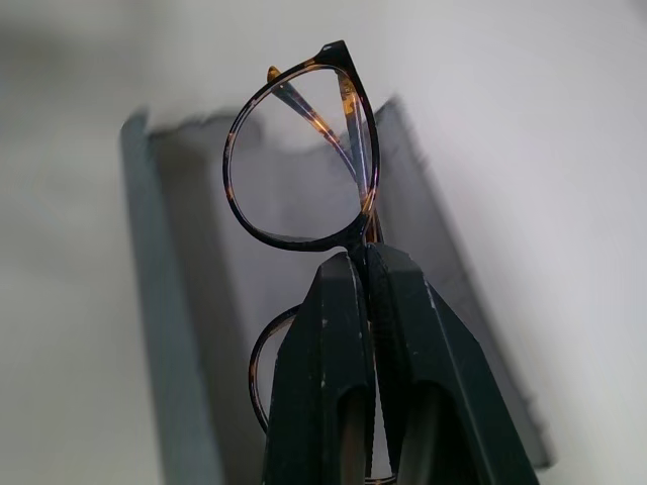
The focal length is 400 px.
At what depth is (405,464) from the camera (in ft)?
0.21

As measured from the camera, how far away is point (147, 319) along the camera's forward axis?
0.15m

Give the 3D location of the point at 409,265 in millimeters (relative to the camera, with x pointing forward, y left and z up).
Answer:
(80, -18, -5)

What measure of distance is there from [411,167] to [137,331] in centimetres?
14.3

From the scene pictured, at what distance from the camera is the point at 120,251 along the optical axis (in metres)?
0.16

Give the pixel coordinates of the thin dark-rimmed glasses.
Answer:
(304,152)

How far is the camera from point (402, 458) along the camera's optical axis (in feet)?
0.21

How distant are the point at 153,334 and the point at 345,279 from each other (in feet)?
0.32

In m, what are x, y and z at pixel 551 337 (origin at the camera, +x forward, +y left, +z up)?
(0.184, -0.109, -0.045)

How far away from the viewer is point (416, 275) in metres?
0.08

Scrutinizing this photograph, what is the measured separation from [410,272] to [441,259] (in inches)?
3.44

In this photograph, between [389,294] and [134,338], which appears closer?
[389,294]

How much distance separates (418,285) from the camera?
2.90 inches

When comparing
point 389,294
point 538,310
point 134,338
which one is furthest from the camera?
point 538,310

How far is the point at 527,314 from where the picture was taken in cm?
18.6

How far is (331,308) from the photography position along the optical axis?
0.07 m

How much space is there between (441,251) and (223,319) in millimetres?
89
